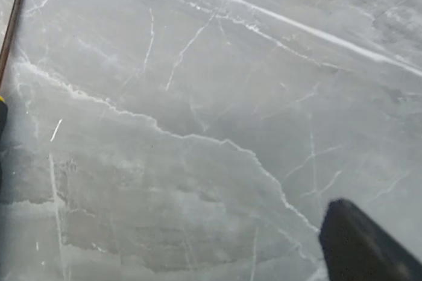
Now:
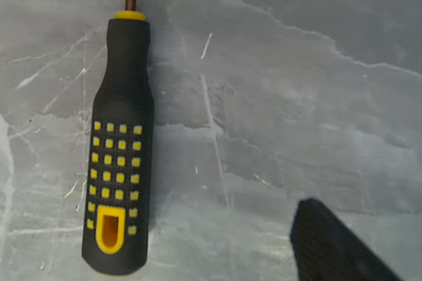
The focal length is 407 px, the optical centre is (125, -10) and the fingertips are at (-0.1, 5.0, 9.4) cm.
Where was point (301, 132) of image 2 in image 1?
[132, 197]
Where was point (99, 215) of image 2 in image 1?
out of view
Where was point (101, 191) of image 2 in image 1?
out of view
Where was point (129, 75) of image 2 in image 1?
out of view
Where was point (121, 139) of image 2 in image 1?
out of view
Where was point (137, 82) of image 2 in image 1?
out of view
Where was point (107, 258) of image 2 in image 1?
out of view
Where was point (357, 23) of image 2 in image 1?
[172, 106]
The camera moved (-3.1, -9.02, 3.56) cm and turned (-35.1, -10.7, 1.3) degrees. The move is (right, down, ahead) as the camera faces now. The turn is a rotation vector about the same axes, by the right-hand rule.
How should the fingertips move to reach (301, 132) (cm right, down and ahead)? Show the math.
Same point in image 1: (132, 197)
Lens distortion: small
Corrected for the turn = (132, 197) rotated by (35.1, 10.7, -1.3) degrees = (209, -69)
Shift in y = -69 - 132 = -201 px
Pixels from centre = -69 - (-10) = -59 px
Depth = (focal length * move down - pixels from centre * move ahead) / shift = (407 * (-9.02) - (-59) * 3.56) / (-201) = (-3671.14 - (-210.04)) / (-201) = -3461.1 / (-201) = 17.2 cm
Right of the camera ≈ 7.5 cm
Down from the camera ≈ 5.6 cm
Offset = (right, down, depth) - fingertips = (7.5, 5.6, 17.2) - (-0.1, 5.0, 9.4) = (7.6, 0.6, 7.8) cm
Between the fingers? no
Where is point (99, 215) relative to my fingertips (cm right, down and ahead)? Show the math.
Same point in image 1: out of view, so can't triangulate
Estimated depth ≈ 15.4 cm
Right of the camera ≈ -1.0 cm
Down from the camera ≈ 8.0 cm
Offset = (right, down, depth) - fingertips = (-1.0, 8.0, 15.4) - (-0.1, 5.0, 9.4) = (-0.9, 3.0, 6.0) cm
Between the fingers? no
